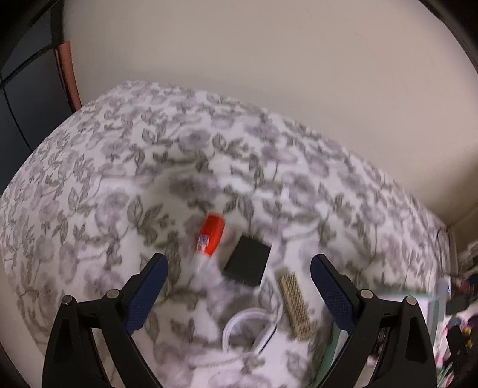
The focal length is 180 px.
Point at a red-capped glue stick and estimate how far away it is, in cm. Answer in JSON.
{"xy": [211, 236], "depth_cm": 20.7}
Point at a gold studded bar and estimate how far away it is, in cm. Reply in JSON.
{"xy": [294, 303], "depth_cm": 18.1}
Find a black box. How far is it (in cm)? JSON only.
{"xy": [247, 261], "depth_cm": 18.8}
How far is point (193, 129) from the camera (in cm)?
33.6
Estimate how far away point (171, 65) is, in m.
0.425
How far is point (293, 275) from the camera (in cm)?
19.8
